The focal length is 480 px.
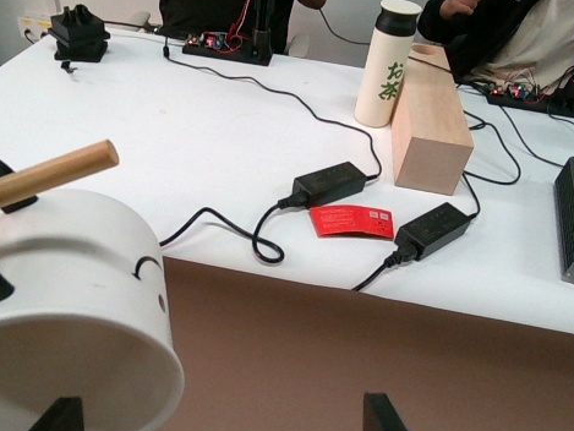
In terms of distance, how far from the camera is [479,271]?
2.109ft

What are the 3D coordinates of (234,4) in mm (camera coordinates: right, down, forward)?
(-148, -588, 1322)

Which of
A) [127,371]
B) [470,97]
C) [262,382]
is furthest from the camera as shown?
[470,97]

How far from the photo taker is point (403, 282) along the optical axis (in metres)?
0.610

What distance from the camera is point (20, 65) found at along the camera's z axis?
91.9 cm

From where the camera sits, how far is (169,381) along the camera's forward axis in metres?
0.188

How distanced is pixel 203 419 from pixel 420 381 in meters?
0.224

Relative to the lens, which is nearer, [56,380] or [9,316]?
[9,316]

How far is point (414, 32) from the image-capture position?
81.2cm

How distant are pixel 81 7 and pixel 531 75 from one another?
3.258 feet

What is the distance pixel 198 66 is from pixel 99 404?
89.9 centimetres

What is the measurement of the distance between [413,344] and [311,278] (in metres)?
0.142

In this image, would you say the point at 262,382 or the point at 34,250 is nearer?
the point at 34,250

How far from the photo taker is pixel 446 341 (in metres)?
0.536

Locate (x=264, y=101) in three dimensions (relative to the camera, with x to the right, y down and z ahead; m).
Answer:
(-0.044, -0.223, 0.930)

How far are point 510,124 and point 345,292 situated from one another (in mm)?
621

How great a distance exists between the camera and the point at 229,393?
45.0 centimetres

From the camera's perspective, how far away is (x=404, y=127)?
781 mm

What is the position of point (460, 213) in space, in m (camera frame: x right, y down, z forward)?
(0.247, -0.002, 0.692)

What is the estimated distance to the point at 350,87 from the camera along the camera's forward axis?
102.5 cm

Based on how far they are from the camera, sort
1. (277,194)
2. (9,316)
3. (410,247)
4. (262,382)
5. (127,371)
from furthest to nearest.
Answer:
1. (277,194)
2. (410,247)
3. (262,382)
4. (127,371)
5. (9,316)

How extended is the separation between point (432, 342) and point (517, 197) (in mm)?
369

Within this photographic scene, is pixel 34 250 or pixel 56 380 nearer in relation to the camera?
pixel 34 250
